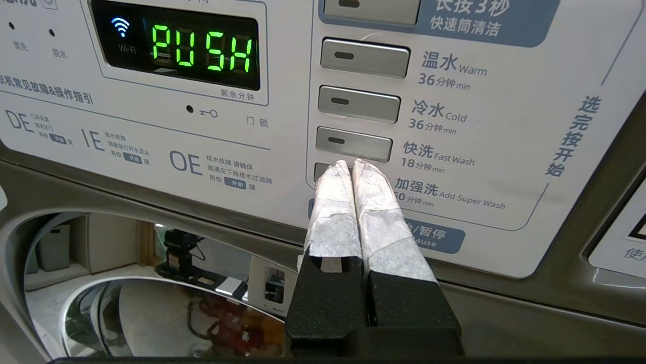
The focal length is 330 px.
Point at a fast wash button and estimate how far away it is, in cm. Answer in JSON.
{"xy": [354, 144], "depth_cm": 12.4}
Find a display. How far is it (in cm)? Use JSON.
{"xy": [202, 47], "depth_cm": 12.1}
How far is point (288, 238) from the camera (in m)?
0.164
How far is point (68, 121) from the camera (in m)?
0.163
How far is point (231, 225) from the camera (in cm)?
16.9
